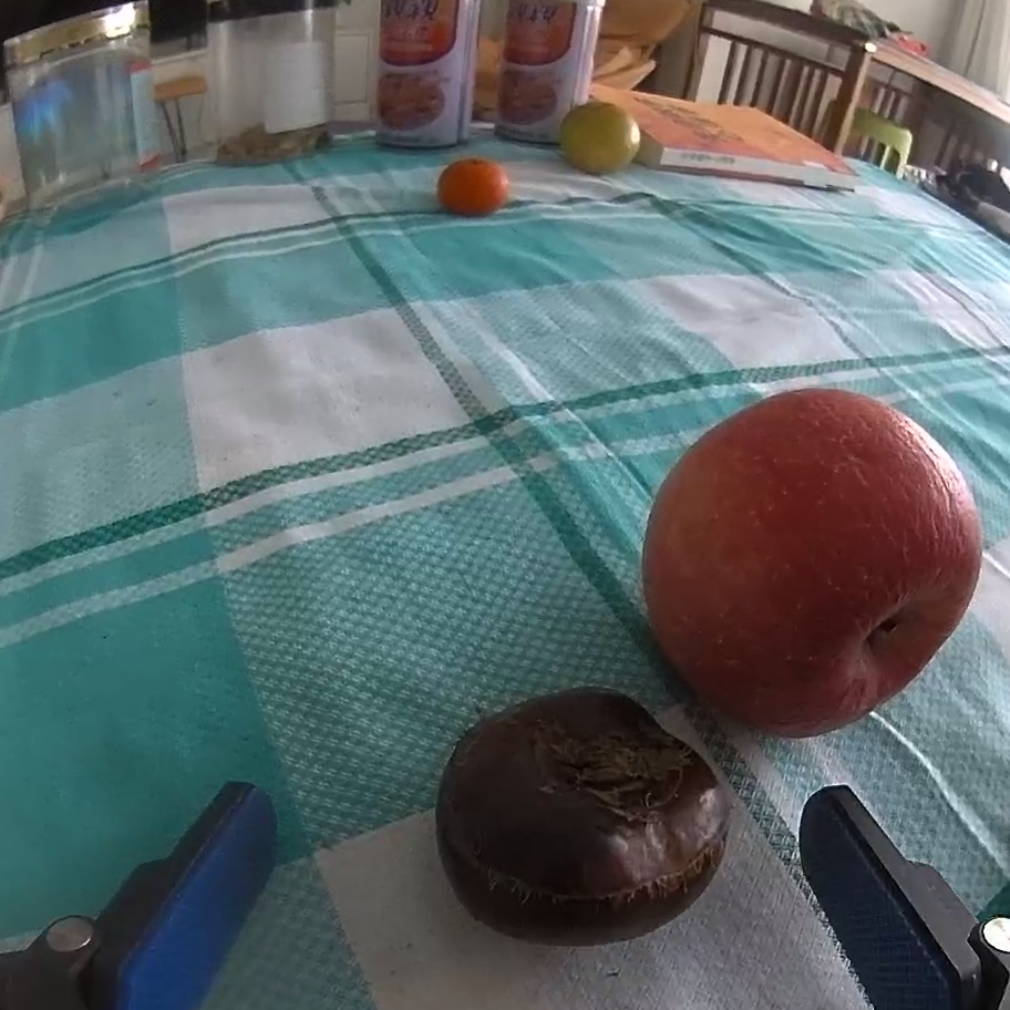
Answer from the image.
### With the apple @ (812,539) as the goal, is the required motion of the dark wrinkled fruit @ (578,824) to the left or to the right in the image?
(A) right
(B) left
(A) right

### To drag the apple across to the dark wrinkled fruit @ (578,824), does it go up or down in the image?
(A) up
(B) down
(B) down

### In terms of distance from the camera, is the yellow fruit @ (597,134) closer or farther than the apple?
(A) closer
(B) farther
(B) farther

